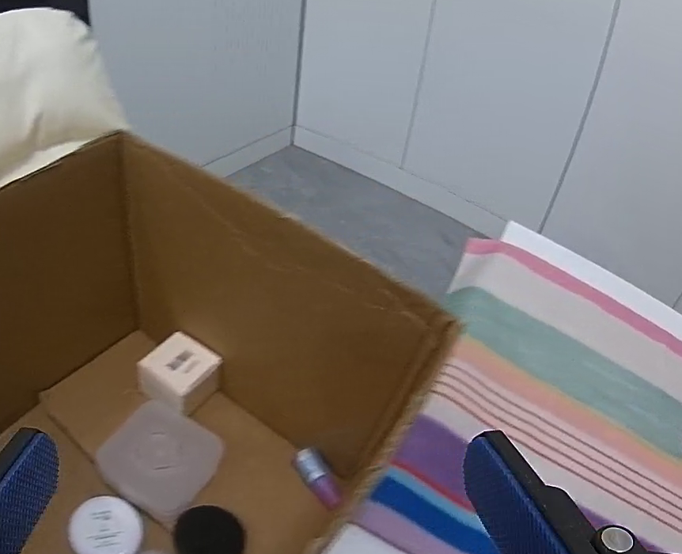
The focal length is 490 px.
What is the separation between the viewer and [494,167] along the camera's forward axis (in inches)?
51.38

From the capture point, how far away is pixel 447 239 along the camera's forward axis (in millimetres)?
1394

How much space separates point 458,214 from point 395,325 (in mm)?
1251

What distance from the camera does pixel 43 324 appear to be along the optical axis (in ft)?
1.084

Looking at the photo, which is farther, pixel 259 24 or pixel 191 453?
pixel 259 24

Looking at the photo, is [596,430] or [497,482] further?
[596,430]

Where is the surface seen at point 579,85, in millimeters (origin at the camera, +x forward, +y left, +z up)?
(1046, -614, 473)

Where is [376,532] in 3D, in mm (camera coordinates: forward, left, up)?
(309, -31, -178)

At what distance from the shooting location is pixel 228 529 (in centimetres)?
31.6

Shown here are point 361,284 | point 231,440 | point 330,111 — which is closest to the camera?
point 361,284

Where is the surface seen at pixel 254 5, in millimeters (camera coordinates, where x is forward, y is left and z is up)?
(1187, 212, 760)

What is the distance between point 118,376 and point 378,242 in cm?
99.3

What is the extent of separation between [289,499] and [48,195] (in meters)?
0.294

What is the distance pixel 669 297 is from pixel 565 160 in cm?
48.8

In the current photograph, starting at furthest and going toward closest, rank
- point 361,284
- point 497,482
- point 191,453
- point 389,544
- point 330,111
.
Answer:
point 330,111
point 191,453
point 389,544
point 361,284
point 497,482

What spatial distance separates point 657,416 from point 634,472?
8.7cm

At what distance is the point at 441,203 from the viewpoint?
1467 millimetres

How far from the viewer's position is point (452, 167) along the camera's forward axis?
4.550ft

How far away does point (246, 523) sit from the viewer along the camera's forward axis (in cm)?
33.4

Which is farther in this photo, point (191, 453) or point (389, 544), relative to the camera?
point (191, 453)

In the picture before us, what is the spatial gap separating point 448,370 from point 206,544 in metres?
0.254

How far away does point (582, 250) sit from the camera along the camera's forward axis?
1263mm

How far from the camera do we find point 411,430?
375mm
